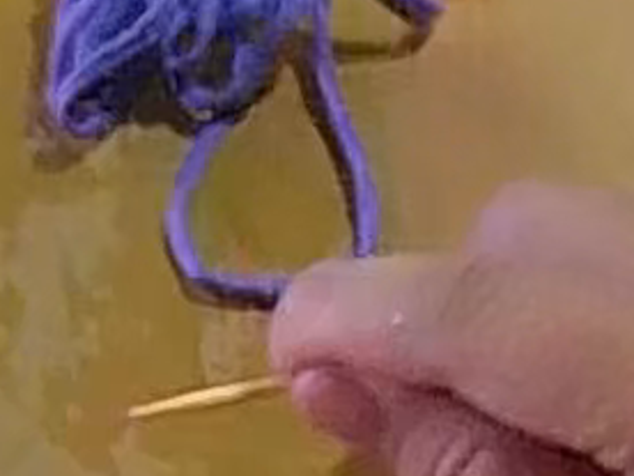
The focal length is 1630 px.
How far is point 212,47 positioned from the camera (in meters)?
0.28

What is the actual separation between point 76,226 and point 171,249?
18mm

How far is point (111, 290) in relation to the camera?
0.27 metres

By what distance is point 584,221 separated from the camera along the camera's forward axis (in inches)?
8.34

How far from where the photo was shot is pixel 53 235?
277 millimetres

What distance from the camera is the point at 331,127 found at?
0.28 metres

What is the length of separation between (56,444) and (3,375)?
0.01m

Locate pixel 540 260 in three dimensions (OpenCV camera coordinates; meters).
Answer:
(0.027, 0.003, 0.201)

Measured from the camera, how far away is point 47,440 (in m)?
0.26

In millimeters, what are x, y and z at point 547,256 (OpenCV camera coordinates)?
(28, 2, 202)

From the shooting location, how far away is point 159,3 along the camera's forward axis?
0.28 meters

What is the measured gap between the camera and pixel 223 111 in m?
0.28

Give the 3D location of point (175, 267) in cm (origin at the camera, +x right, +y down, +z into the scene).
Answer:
(-2.4, 0.5, 27.0)

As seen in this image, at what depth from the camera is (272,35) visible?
0.28 metres
